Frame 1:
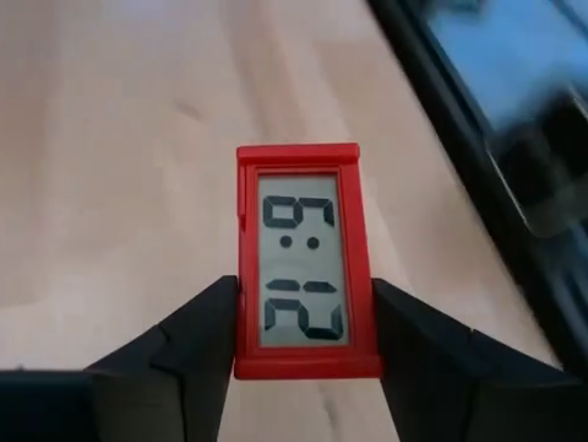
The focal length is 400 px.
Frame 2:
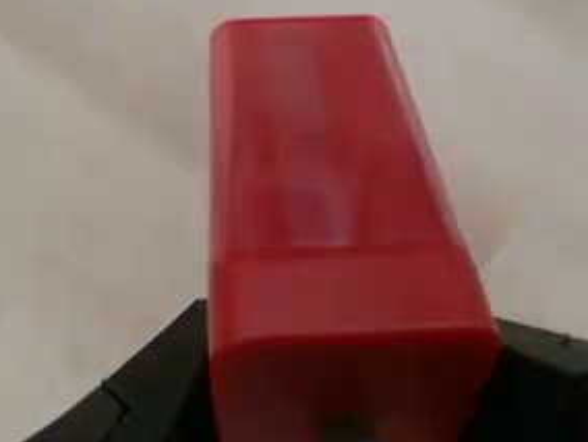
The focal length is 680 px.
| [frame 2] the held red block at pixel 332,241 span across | 2.9cm |
